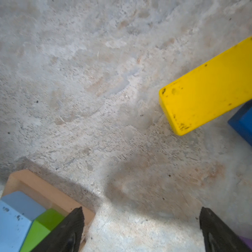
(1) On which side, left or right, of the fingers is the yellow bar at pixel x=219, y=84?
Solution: right
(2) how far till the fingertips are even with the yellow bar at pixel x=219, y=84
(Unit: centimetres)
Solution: 2.1
